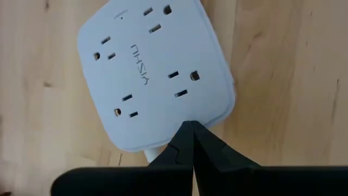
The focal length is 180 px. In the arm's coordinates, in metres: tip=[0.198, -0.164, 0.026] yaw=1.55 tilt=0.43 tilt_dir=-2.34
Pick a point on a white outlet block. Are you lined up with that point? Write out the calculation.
White outlet block: at (153, 71)
Where the gripper would land: (206, 116)
Offset right in the picture ≈ -0.028 m
Offset up in the picture ≈ 0.038 m
Picture right, in the arm's axes = (cos(yaw), sin(yaw)) = (cos(1.55), sin(1.55)) = (0.021, 1.000)
Picture up, in the arm's axes = (-sin(yaw), cos(yaw)) = (-1.000, 0.021)
Move = offset right × picture right + offset up × picture up = -0.028 × (0.021, 1.000) + 0.038 × (-1.000, 0.021) = (-0.039, -0.027) m
Goal = tip + move = (0.198, -0.164) + (-0.039, -0.027) = (0.159, -0.191) m
Length of the move = √((-0.039)² + (-0.027)²) = 0.047 m
Lined up (within 0.02 m)? 0.047 ≥ 0.02, so no
